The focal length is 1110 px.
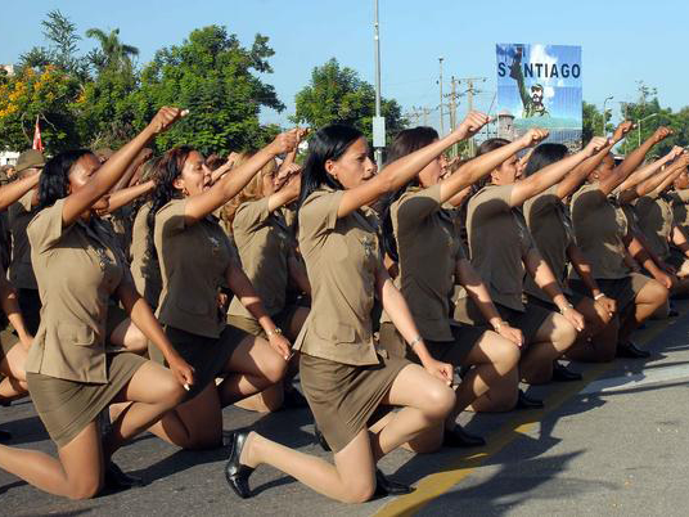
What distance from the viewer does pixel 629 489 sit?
221 inches

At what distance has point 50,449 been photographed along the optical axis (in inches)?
281

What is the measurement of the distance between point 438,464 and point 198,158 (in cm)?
237

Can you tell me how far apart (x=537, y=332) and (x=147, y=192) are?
2.87 metres

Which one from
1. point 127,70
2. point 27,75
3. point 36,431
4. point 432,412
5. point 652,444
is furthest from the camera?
point 127,70

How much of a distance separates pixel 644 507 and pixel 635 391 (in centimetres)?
301

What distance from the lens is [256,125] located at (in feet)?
124

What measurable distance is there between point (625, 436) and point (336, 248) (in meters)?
2.43

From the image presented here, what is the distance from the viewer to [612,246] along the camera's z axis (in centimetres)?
967

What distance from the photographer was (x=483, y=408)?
25.1 feet

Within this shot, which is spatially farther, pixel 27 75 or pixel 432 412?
pixel 27 75

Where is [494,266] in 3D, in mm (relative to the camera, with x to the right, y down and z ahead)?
(1028, 57, 7669)

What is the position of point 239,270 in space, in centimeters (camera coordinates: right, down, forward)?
(-66, 8, 700)

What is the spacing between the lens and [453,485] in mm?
5839

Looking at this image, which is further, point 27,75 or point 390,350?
point 27,75

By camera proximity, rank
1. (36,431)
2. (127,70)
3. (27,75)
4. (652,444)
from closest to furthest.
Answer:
(652,444) → (36,431) → (27,75) → (127,70)

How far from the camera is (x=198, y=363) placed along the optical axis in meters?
6.61

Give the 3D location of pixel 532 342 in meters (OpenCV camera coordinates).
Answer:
(1.32, 0.59, 7.84)

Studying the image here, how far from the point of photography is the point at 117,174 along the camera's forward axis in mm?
5250

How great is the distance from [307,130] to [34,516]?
2515 mm

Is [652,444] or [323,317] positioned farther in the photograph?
[652,444]

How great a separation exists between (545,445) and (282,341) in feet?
5.55

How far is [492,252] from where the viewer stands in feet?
25.1
